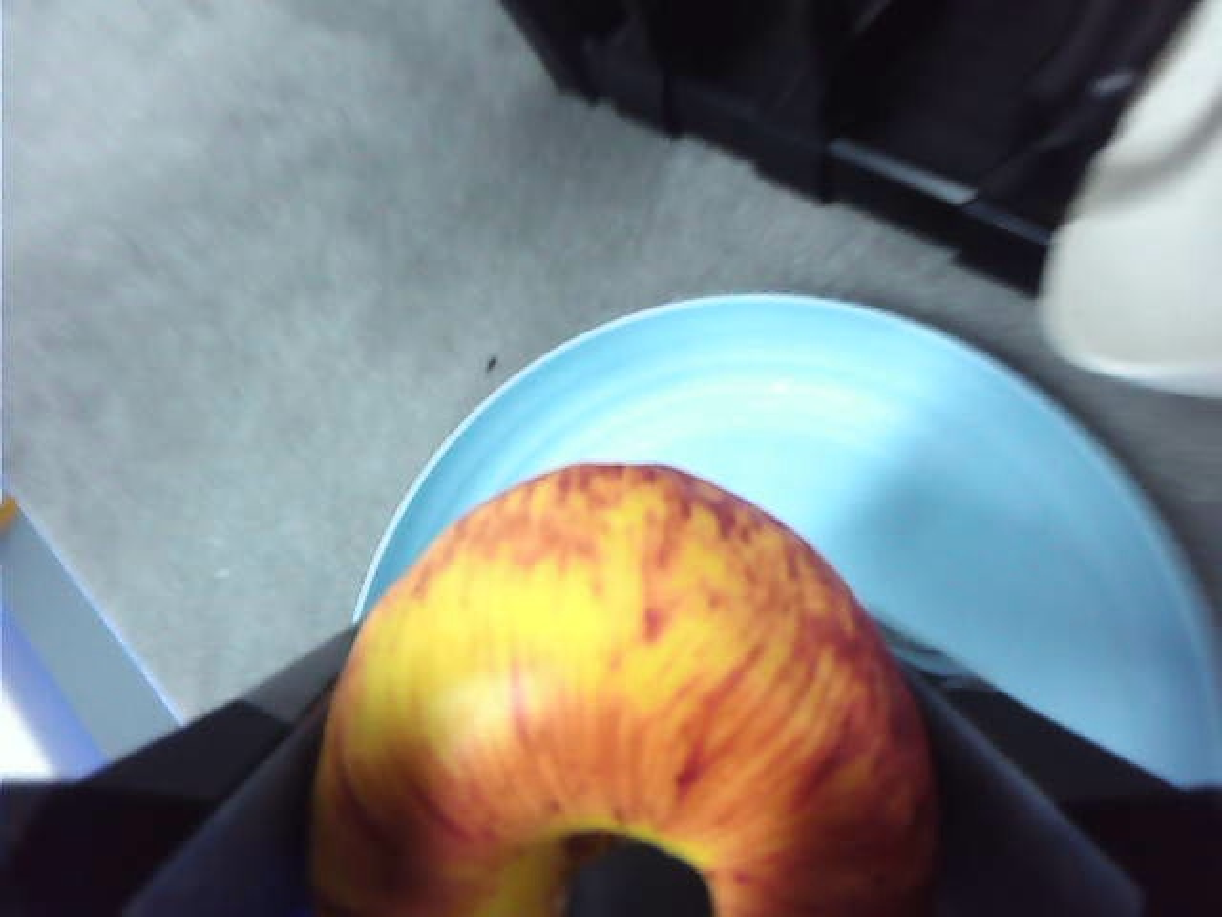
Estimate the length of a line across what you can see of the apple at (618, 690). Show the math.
Real span ≈ 5.8 cm
Edge pixels: (335, 690), (907, 690)
Span in the image = 907 - 335 = 572 px
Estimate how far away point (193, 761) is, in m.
0.08
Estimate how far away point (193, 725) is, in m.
0.09
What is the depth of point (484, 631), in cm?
7.8
